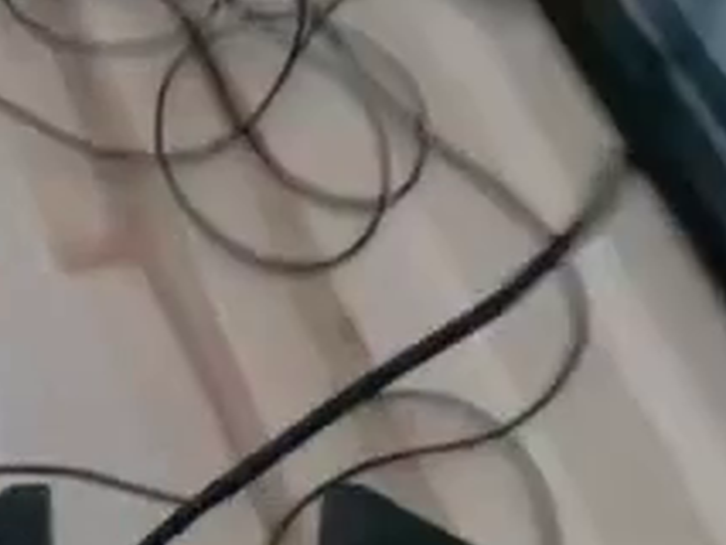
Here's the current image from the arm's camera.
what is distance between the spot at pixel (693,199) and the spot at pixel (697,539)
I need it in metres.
Approximately 0.128 metres.
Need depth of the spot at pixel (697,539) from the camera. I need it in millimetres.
Approximately 375 millimetres.
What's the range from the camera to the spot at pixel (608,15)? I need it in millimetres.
Approximately 467 millimetres.
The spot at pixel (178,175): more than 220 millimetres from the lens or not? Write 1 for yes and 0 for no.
1
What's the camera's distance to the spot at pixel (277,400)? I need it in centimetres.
Approximately 34.1 centimetres.
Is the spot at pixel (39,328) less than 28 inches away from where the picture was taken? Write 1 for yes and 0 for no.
1
